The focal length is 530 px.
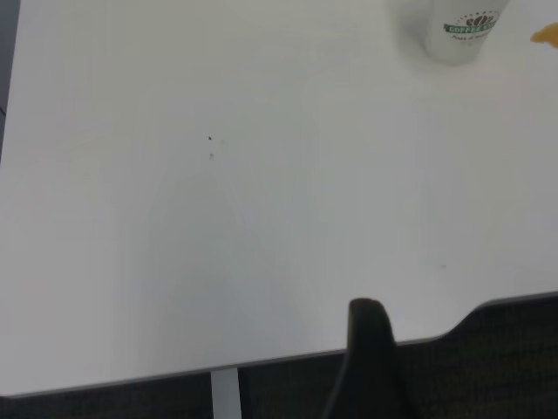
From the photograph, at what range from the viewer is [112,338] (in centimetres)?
48.6

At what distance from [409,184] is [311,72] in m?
0.176

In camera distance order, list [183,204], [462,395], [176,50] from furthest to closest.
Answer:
[462,395]
[176,50]
[183,204]

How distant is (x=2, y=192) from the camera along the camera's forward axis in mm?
558

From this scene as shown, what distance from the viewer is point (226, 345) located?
0.478 m

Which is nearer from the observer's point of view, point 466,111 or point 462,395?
point 466,111

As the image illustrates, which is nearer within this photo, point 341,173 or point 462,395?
point 341,173

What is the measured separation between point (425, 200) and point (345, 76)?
6.84 inches

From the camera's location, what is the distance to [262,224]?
1.735 ft

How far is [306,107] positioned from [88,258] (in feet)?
0.905

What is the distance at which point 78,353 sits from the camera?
0.481 metres

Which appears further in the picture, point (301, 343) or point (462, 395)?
point (462, 395)

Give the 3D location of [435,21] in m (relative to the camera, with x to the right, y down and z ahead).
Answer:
(0.157, -0.203, 0.563)

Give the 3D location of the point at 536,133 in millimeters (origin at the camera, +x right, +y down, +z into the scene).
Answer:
(261, -85, 559)

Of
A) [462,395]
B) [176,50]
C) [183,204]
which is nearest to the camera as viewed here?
[183,204]

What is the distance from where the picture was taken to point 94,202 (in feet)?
1.796

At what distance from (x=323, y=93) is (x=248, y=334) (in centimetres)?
27.9

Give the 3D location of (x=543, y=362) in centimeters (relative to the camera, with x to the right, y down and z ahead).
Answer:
(67.8, 38.5, 141.5)

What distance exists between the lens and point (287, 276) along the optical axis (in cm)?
50.4

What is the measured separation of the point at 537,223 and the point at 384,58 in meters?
0.246

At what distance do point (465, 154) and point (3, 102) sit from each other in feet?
1.723

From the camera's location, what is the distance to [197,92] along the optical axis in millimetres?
603

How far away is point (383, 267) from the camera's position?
0.503 meters
